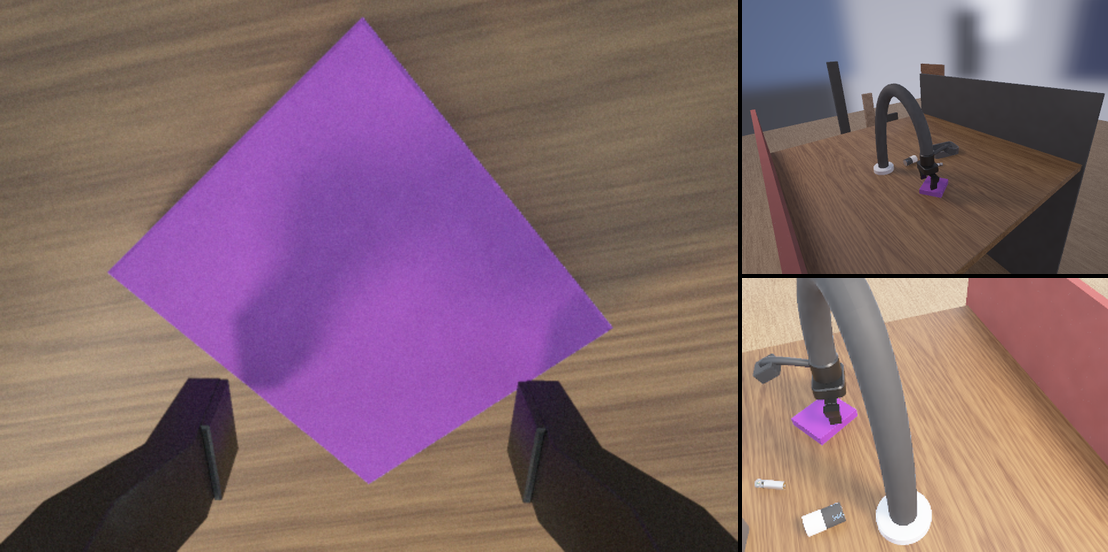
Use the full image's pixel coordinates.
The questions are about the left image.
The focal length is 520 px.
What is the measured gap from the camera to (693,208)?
14.1 centimetres

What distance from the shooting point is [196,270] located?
0.127 m

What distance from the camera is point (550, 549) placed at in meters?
0.202

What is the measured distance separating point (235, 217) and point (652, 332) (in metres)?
0.127

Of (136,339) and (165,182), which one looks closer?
(165,182)

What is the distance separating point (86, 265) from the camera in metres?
0.149

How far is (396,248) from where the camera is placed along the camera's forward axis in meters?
0.125

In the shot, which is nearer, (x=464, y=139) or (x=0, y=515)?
(x=464, y=139)

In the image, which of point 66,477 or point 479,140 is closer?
point 479,140

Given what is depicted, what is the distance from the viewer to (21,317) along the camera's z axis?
0.515 feet

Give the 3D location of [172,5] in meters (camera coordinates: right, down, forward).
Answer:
(-0.045, -0.062, 0.120)

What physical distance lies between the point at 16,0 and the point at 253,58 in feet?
0.179

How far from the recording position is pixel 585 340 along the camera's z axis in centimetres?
13.6

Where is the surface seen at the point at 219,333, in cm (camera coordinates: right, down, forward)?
(-3.9, 1.5, 13.6)

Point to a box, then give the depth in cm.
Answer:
(361, 265), 12.7 cm

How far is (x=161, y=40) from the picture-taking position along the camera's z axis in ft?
0.404

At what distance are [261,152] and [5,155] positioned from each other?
2.91 inches

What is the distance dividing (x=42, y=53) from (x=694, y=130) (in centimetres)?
16.2
